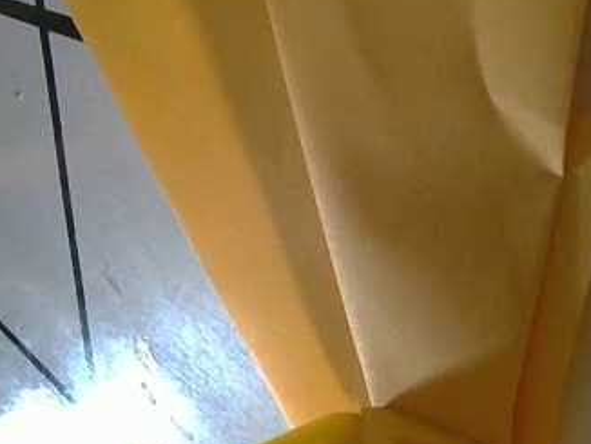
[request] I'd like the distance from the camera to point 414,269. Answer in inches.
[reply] 3.2 inches
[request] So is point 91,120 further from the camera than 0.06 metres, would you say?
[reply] yes
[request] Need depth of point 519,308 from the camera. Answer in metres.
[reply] 0.072 metres
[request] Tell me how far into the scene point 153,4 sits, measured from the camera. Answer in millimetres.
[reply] 104 millimetres
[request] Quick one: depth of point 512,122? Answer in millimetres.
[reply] 66 millimetres
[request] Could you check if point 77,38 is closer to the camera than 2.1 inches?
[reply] no
